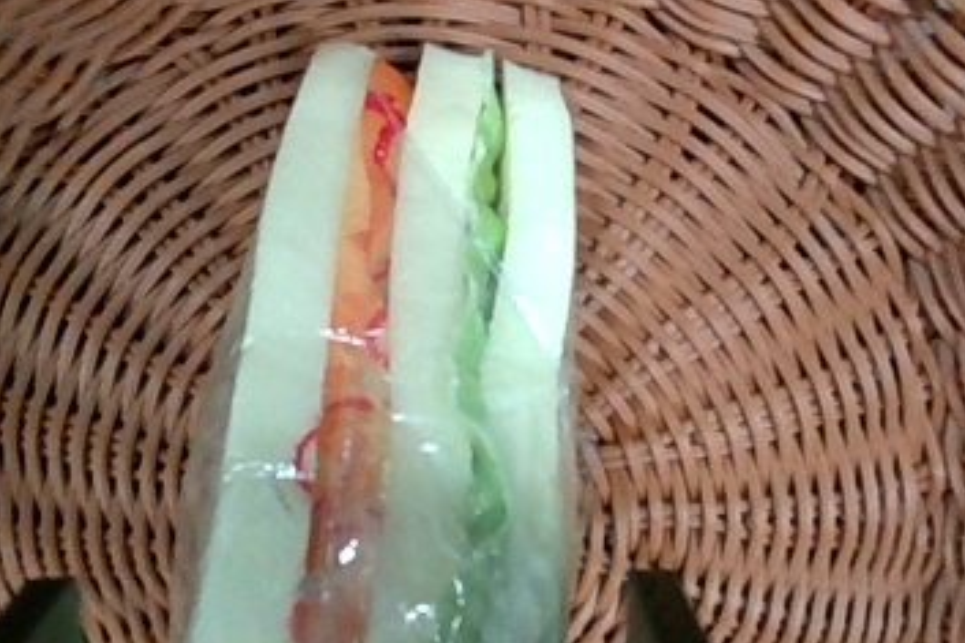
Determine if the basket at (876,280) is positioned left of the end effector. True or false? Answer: False
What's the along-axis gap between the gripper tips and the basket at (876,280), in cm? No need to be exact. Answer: Roughly 6cm ahead of the tips.
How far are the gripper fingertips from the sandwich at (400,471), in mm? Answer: Approximately 34mm.
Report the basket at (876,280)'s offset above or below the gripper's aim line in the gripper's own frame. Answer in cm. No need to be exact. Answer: Move 4cm up.
